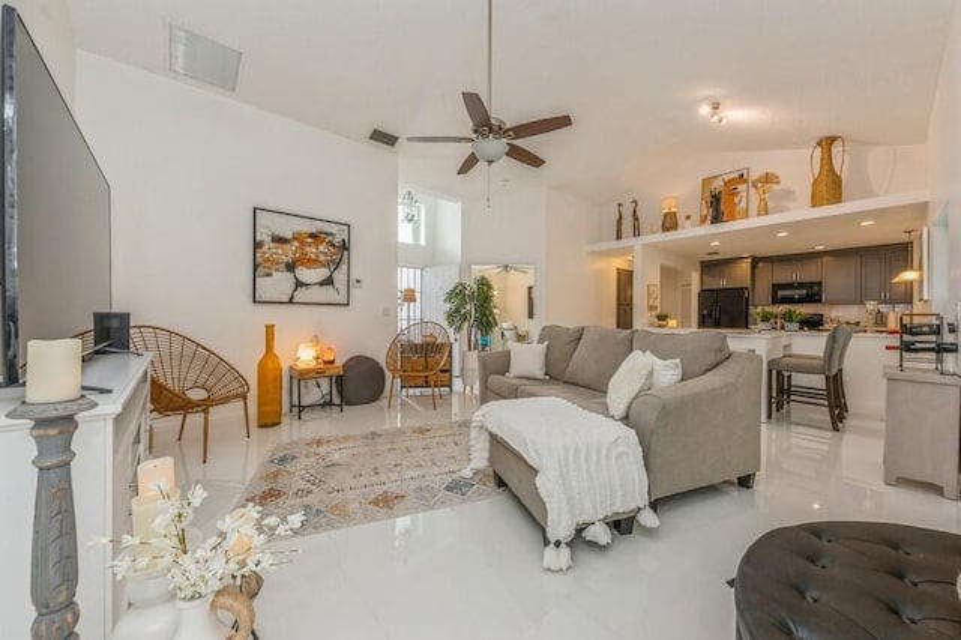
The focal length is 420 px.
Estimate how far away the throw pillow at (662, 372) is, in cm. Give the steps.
Opposite edges: (654, 355), (654, 389)
Physical span ≈ 20.2 cm
Span in the image = 389 - 355 = 34 px
Depth = focal length × physical span / span in the image = 420 × 20.2 / 34 = 249.5 cm
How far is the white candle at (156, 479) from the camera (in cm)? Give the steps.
Opposite edges: (156, 458), (156, 494)
Physical span ≈ 10.5 cm
Span in the image = 494 - 458 = 36 px
Depth = focal length × physical span / span in the image = 420 × 10.5 / 36 = 122.5 cm
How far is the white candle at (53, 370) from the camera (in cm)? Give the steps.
Opposite edges: (52, 339), (52, 403)
Physical span ≈ 14.3 cm
Span in the image = 403 - 339 = 64 px
Depth = focal length × physical span / span in the image = 420 × 14.3 / 64 = 93.8 cm
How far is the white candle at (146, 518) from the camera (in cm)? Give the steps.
Opposite edges: (147, 496), (147, 541)
Physical span ≈ 11.9 cm
Span in the image = 541 - 496 = 45 px
Depth = focal length × physical span / span in the image = 420 × 11.9 / 45 = 111.1 cm
